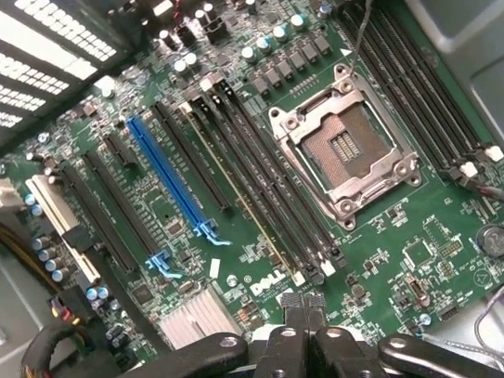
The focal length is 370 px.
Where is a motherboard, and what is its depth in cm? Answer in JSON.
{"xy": [288, 145], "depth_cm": 26.1}
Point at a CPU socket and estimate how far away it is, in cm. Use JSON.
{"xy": [342, 140], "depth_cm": 26.0}
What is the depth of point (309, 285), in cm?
26.3
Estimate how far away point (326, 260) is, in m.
0.250
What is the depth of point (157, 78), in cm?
26.6
